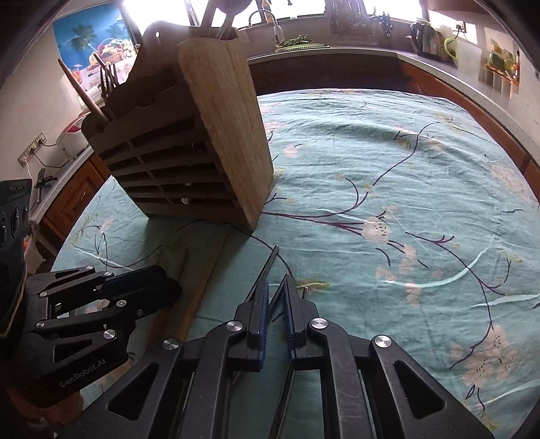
Comparing the spot at x=417, y=233 with the spot at x=363, y=150, the nearer to the camera is the spot at x=417, y=233.
Comparing the spot at x=247, y=181 with the spot at x=292, y=355, the nearer to the camera is the spot at x=292, y=355.
Comparing the spot at x=133, y=345 with the spot at x=261, y=68, the nearer to the camera is the spot at x=133, y=345.
